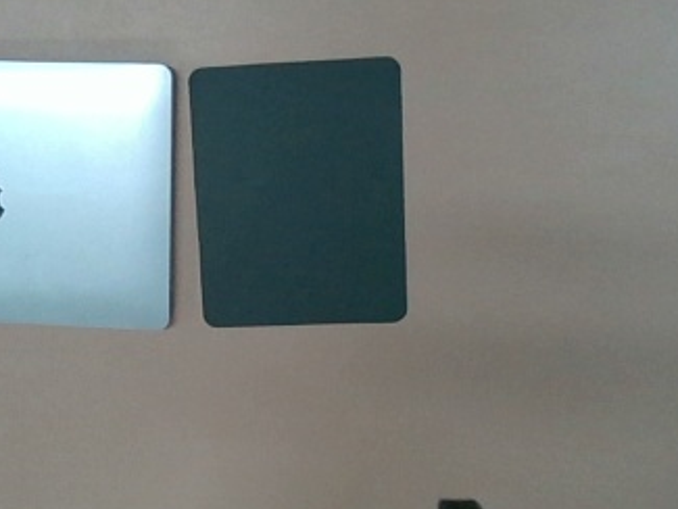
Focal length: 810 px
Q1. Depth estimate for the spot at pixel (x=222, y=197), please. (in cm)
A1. about 63.5 cm

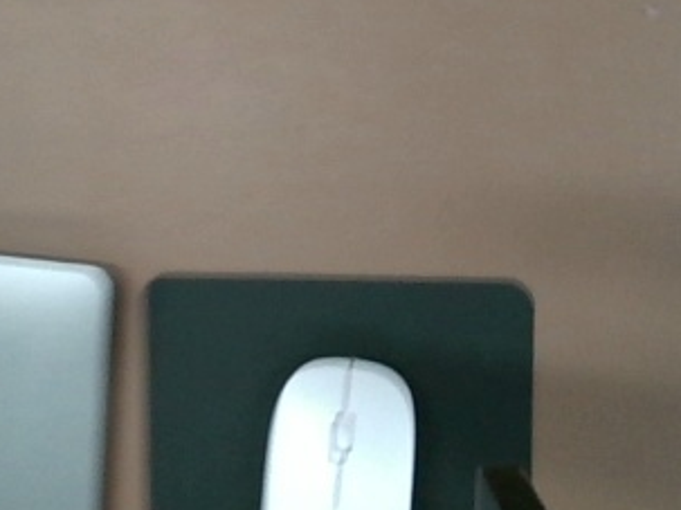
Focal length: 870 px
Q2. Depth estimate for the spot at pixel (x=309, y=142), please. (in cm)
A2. about 36.0 cm

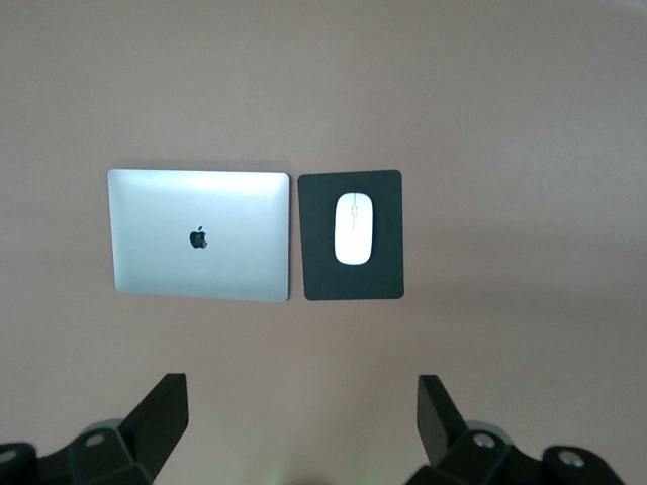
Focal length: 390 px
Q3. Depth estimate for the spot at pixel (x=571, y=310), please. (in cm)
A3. about 62.3 cm

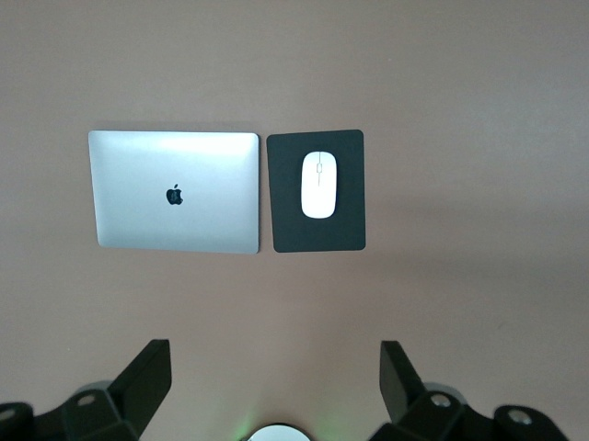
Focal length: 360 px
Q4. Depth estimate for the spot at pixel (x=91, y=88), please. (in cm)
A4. about 61.0 cm

